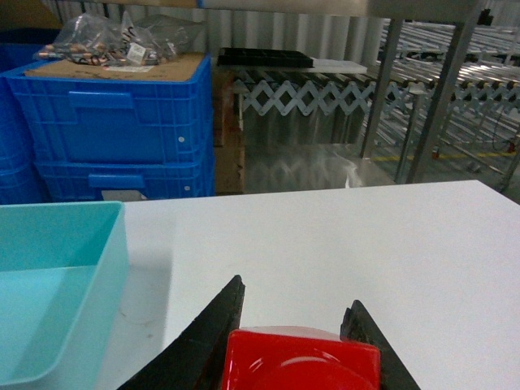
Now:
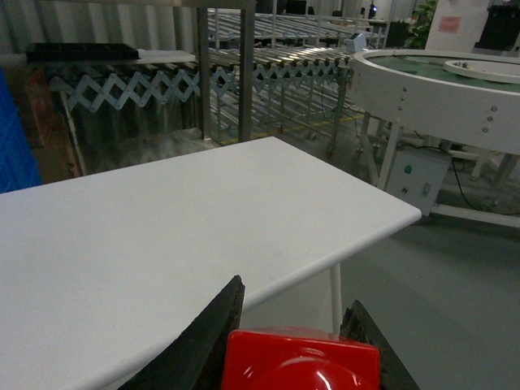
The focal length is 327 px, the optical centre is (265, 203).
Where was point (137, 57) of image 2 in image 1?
[311, 65]
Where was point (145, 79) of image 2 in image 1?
[315, 88]
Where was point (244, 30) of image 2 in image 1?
[455, 46]
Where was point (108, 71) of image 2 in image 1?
[282, 78]
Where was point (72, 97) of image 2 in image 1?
[247, 100]
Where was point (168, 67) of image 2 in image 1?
[338, 77]
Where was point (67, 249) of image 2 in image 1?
[265, 282]
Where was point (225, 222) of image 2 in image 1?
[444, 295]
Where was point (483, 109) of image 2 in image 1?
out of view
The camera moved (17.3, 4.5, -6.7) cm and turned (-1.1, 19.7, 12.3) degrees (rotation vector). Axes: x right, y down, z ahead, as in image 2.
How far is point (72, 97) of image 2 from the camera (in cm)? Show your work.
In image 1: (247, 100)
Lens distortion: small
Without the rotation = (247, 100) rotated by (1.1, -19.7, -12.3) degrees = (102, 103)
Parallax in x = 102 − 72 = 30 px
Pixels from centre = 102 − 265 = -163 px
Depth = (focal length × move right − pixels from centre × move ahead) / parallax = (327 × 17.3 − (-163) × (-6.7)) / 30 = (5657.1 − 1092.1) / 30 = 4565 / 30 = 152.2 cm
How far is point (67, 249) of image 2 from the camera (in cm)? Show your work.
In image 1: (265, 282)
Lens distortion: small
Without the rotation = (265, 282) rotated by (1.1, -19.7, -12.3) degrees = (167, 290)
Parallax in x = 167 − 67 = 100 px
Pixels from centre = 167 − 265 = -98 px
Depth = (focal length × move right − pixels from centre × move ahead) / parallax = (327 × 17.3 − (-98) × (-6.7)) / 100 = (5657.1 − 656.6) / 100 = 5000.5 / 100 = 50.0 cm
